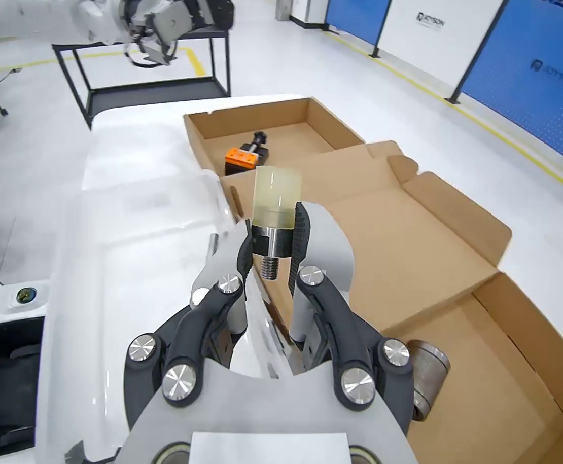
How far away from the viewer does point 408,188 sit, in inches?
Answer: Roughly 17.7 in.
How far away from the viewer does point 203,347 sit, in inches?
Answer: Roughly 2.7 in.
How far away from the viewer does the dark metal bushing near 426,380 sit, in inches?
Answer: Roughly 10.4 in.
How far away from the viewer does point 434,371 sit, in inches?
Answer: Roughly 10.6 in.
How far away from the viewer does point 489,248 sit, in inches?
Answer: Roughly 13.8 in.
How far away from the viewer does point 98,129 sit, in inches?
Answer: Roughly 21.7 in.
